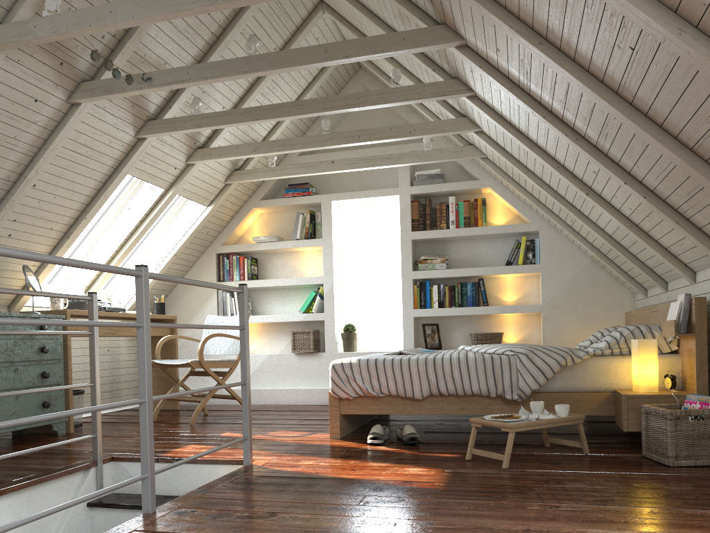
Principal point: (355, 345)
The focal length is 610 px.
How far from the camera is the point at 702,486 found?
2.18 meters

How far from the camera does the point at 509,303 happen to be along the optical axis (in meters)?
5.15

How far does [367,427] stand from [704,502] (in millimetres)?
2183

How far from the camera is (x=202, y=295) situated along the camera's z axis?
5.67m

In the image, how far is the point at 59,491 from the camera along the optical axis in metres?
2.79

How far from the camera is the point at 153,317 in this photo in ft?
16.1

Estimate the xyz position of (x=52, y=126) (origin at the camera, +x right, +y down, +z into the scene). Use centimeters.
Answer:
(-165, -119, 332)

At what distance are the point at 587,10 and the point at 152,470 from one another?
6.38 ft

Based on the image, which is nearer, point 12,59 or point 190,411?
point 12,59

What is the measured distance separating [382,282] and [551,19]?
3688mm

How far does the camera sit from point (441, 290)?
16.8 ft

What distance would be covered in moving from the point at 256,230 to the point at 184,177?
4.26 ft

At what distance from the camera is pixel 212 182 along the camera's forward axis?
489 centimetres

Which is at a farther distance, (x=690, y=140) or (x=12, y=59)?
(x=12, y=59)

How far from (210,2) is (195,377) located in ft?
12.5

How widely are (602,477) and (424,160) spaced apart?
2.95 meters

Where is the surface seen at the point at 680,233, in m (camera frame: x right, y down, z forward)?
(1.47, -0.51, 2.75)

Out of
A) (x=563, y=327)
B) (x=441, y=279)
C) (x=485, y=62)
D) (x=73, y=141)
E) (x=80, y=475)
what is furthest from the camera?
(x=441, y=279)

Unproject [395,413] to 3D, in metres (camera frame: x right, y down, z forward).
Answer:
(0.22, 0.37, 3.37)

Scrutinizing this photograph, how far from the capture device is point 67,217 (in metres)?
3.95

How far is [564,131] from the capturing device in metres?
2.66

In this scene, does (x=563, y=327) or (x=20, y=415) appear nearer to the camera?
(x=20, y=415)

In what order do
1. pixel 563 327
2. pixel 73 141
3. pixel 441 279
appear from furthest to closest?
pixel 441 279 > pixel 563 327 > pixel 73 141
